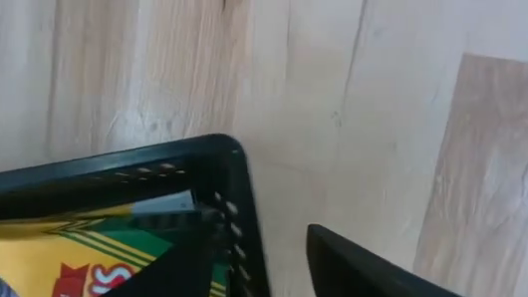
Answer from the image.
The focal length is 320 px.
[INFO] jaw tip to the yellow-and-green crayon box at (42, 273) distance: 2.8 inches
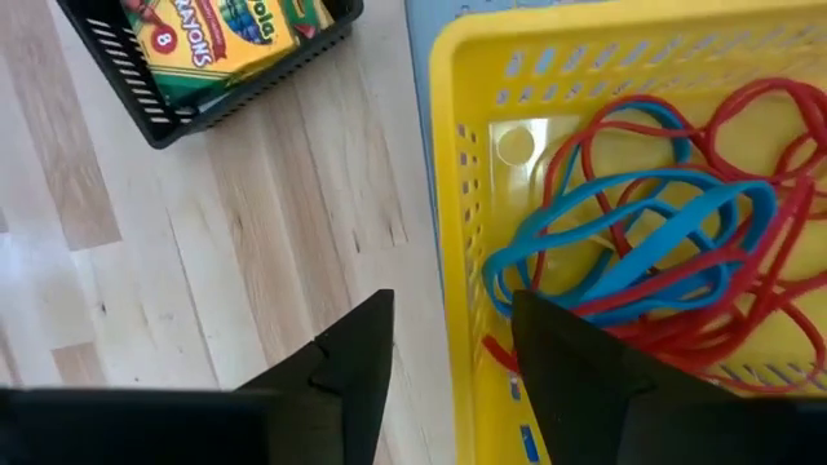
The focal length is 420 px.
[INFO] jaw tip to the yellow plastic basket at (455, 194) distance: 1.3 inches
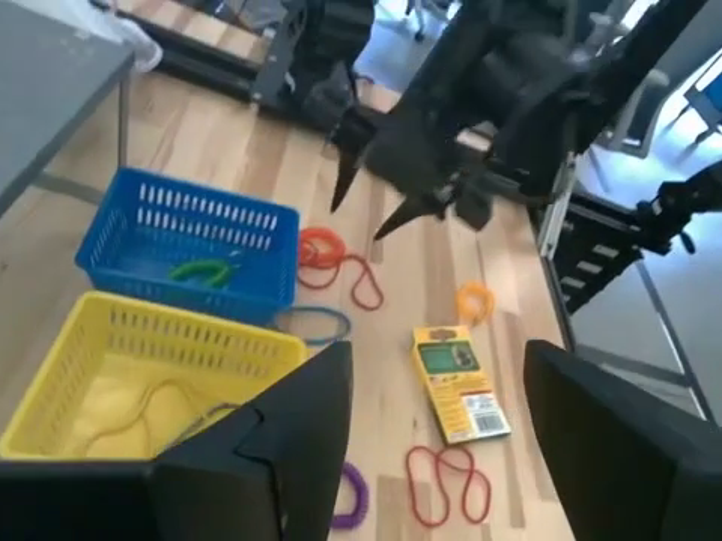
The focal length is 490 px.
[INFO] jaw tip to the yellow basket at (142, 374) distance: 12.6 inches
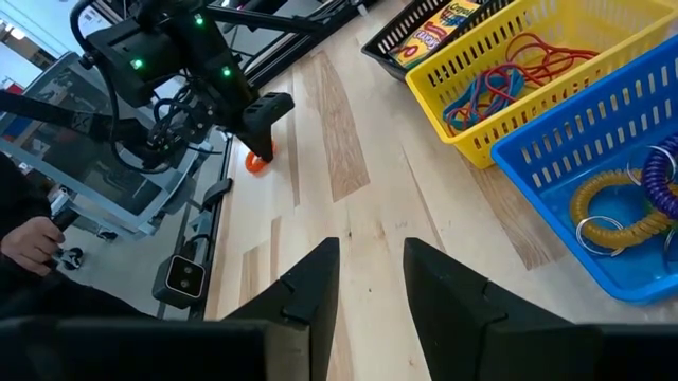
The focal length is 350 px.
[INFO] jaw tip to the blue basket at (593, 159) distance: 8.0 inches
